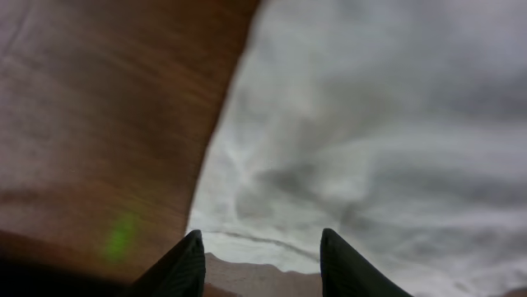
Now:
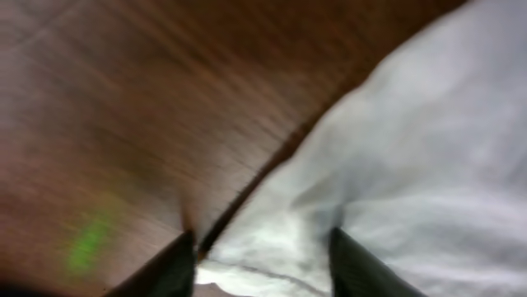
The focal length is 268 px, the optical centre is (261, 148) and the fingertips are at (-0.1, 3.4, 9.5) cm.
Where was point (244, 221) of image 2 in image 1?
[206, 188]
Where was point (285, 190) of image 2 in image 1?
[230, 155]
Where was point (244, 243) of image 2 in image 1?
[218, 211]
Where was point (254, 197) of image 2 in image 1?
[205, 165]
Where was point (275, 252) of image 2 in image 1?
[250, 217]
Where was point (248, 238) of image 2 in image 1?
[220, 206]
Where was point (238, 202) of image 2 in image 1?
[195, 172]
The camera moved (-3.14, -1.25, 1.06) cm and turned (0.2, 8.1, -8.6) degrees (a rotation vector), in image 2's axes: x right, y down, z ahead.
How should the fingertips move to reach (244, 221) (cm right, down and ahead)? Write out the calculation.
Same point in image 1: (206, 188)
Lens distortion: small
With the camera's turn undone = (206, 188) rotated by (-0.2, -8.1, 8.6) degrees = (159, 179)
Parallax in x = 159 - 244 = -85 px
Pixels from centre = 159 - 261 = -102 px
Depth = (focal length · move right - pixels from centre · move ahead) / parallax = (268 · (-3.14) - (-102) · 1.06) / (-85) = (-841.52 - (-108.12)) / (-85) = -733.4 / (-85) = 8.6 cm
Right of the camera = (x - centre x) · depth / focal length = (244 - 261) · 8.6 / 268 = -0.5 cm
Down from the camera = (y - centre y) · depth / focal length = (221 - 148) · 8.6 / 268 = 2.3 cm
From the fingertips = (right, down, depth) - fingertips = (-0.5, 2.3, 8.6) - (-0.1, 3.4, 9.5) = (-0.4, -1.1, -0.9) cm
If I closed now, would that point be between the fingertips? maybe
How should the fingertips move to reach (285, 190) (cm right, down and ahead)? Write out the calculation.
Same point in image 1: (230, 155)
Lens distortion: small
With the camera's turn undone = (230, 155) rotated by (-0.2, -8.1, 8.6) degrees = (190, 148)
Parallax in x = 190 - 285 = -95 px
Pixels from centre = 190 - 261 = -71 px
Depth = (focal length · move right - pixels from centre · move ahead) / parallax = (268 · (-3.14) - (-71) · 1.06) / (-95) = (-841.52 - (-75.26)) / (-95) = -766.26 / (-95) = 8.1 cm
Right of the camera = (x - centre x) · depth / focal length = (285 - 261) · 8.1 / 268 = 0.7 cm
Down from the camera = (y - centre y) · depth / focal length = (190 - 148) · 8.1 / 268 = 1.3 cm
From the fingertips = (right, down, depth) - fingertips = (0.7, 1.3, 8.1) - (-0.1, 3.4, 9.5) = (0.8, -2.1, -1.4) cm
If I closed now, would that point be between the fingertips? no
